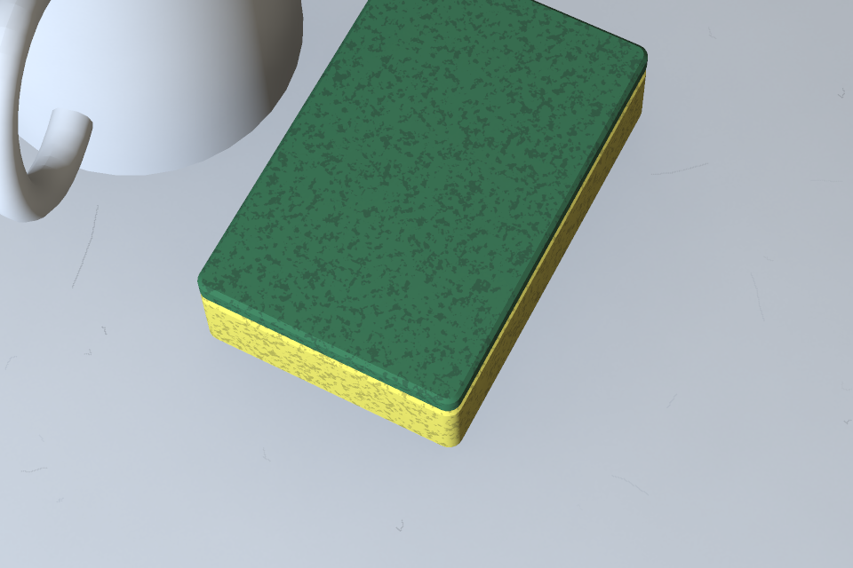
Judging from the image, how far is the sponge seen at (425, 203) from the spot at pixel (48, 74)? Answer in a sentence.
The vector from the sponge seen at (425, 203) to the spot at pixel (48, 74) has a length of 8.9cm.

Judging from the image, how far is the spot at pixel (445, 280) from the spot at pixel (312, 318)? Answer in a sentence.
The vector from the spot at pixel (445, 280) to the spot at pixel (312, 318) has a length of 3.1cm.

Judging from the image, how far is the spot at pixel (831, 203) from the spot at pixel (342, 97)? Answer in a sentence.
The vector from the spot at pixel (831, 203) to the spot at pixel (342, 97) has a length of 11.8cm.

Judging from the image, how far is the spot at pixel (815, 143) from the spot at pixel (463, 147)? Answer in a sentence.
The vector from the spot at pixel (815, 143) to the spot at pixel (463, 147) has a length of 9.0cm.

